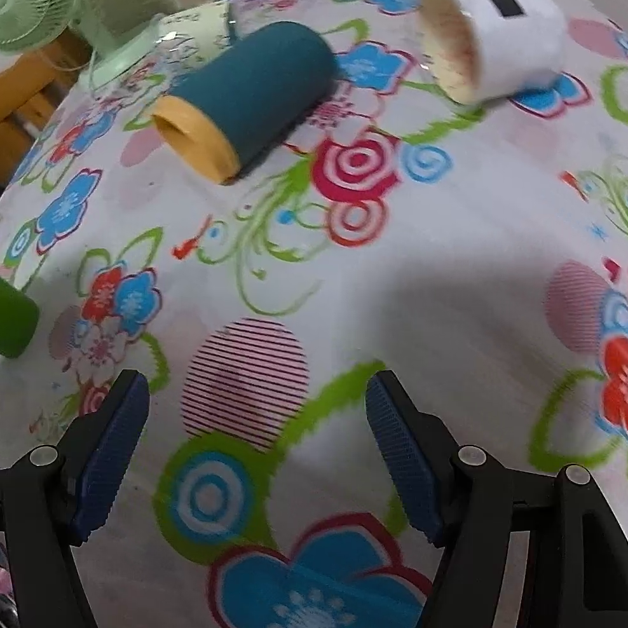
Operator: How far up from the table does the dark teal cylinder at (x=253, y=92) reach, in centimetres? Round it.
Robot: Its top is 5 cm up.
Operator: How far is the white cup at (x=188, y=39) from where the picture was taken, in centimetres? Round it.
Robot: It's 28 cm away.
